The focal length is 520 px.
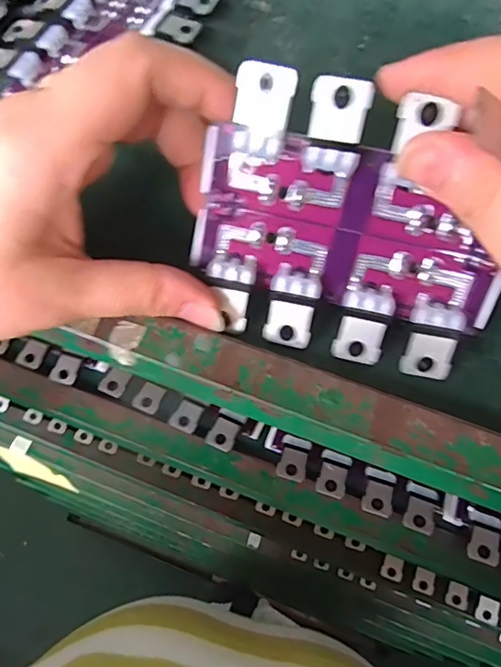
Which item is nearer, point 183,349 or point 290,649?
point 183,349

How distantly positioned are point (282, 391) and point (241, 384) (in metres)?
0.014

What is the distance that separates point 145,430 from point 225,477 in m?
0.057

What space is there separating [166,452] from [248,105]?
21.4 centimetres

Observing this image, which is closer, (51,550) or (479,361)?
(479,361)

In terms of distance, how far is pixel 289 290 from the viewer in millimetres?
188

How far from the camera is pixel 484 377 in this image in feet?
0.631

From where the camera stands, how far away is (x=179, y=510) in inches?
21.76

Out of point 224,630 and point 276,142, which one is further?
point 224,630

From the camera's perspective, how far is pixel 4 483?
54.41 inches

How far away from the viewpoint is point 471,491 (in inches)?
6.71

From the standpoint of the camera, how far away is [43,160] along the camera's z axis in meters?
0.143

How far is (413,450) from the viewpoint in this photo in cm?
17.2

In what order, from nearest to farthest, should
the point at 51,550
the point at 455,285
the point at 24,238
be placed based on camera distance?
the point at 24,238 < the point at 455,285 < the point at 51,550

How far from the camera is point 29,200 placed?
0.145 m

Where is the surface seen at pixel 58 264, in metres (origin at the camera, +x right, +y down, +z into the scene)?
(-0.061, -0.022, 0.164)

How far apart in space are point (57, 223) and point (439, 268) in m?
0.127

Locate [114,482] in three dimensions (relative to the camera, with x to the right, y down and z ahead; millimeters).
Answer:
(-151, 165, 564)

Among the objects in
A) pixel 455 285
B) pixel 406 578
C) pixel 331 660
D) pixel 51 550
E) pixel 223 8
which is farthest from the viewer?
pixel 51 550

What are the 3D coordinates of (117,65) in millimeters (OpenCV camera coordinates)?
(-37, -74, 145)

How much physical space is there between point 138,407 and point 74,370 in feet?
0.160

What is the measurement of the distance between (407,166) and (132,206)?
0.129 metres

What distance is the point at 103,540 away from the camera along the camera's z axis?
1410 mm
